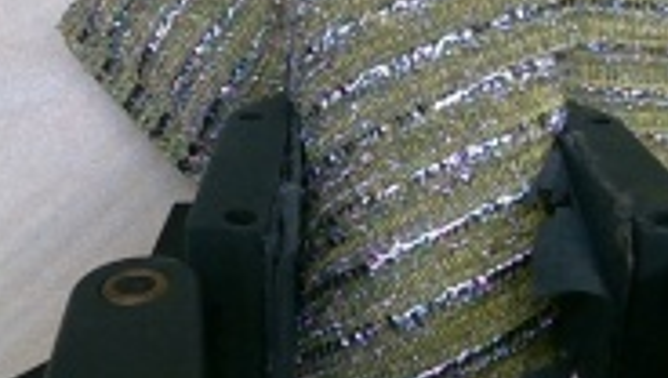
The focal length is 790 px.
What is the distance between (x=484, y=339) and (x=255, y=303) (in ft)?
0.091

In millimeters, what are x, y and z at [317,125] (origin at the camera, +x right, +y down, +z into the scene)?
(-2, -8, 94)

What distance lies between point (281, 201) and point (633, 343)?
0.123 ft

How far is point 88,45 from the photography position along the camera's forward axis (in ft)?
0.402

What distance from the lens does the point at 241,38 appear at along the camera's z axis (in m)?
0.108

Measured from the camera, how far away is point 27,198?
13.2cm

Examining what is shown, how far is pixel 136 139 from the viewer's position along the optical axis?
0.128 meters

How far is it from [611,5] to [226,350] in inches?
2.51

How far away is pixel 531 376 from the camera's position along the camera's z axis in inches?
3.57

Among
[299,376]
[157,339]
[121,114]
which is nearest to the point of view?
[157,339]

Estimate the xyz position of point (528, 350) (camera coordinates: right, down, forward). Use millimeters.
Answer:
(22, 18, 90)

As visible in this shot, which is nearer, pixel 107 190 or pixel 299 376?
pixel 299 376

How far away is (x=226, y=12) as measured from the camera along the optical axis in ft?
0.357

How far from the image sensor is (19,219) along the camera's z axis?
132mm

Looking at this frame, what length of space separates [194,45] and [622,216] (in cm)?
6.3

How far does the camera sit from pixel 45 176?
132 mm

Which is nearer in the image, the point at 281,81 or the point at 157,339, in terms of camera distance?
the point at 157,339

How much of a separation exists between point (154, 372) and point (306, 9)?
0.166ft

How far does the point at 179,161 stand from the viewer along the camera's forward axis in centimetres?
11.6

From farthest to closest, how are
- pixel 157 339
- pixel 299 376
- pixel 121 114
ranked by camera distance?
1. pixel 121 114
2. pixel 299 376
3. pixel 157 339

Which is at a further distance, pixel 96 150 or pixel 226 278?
pixel 96 150

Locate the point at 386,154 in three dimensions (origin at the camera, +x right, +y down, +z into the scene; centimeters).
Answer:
(0.6, -0.4, 9.1)
